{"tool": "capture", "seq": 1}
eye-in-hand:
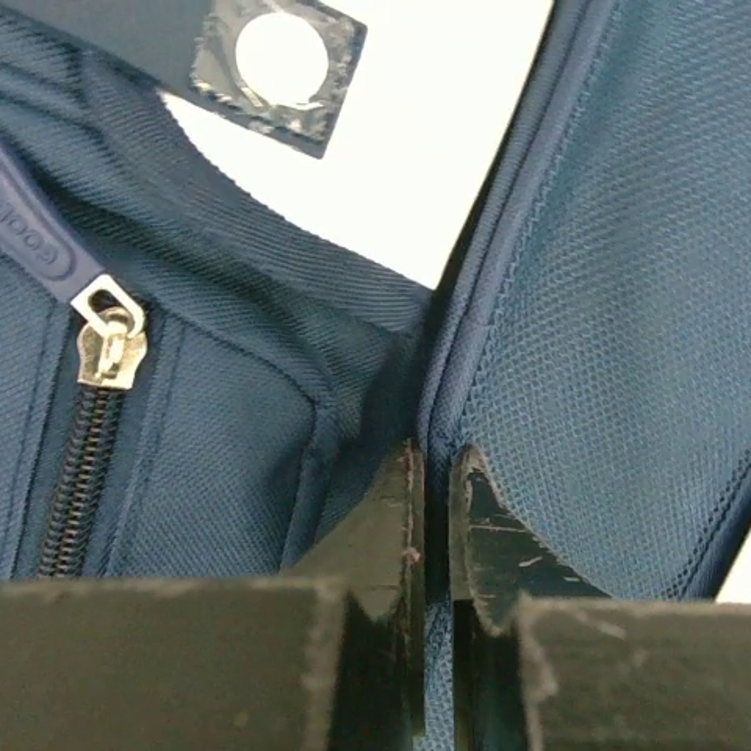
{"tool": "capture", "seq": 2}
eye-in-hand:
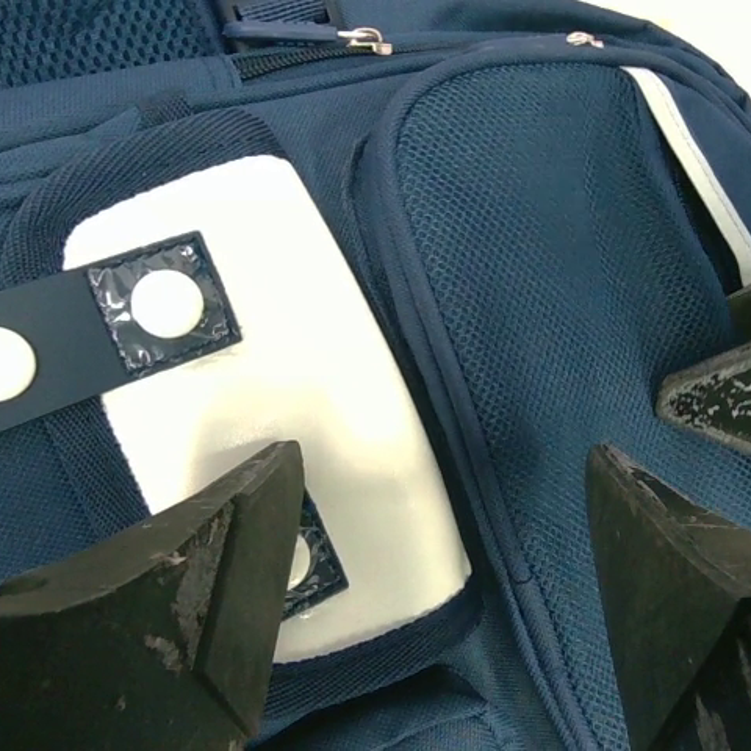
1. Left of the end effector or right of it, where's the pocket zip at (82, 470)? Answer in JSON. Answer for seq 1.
{"result": "left"}
